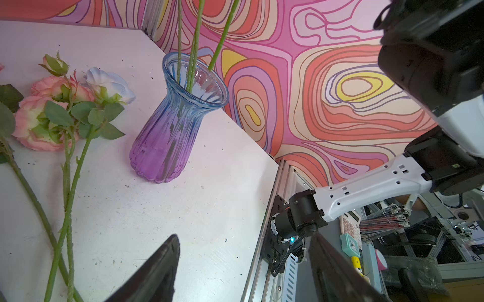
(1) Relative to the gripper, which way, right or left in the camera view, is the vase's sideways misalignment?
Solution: Left.
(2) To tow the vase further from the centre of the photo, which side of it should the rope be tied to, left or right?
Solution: Left.
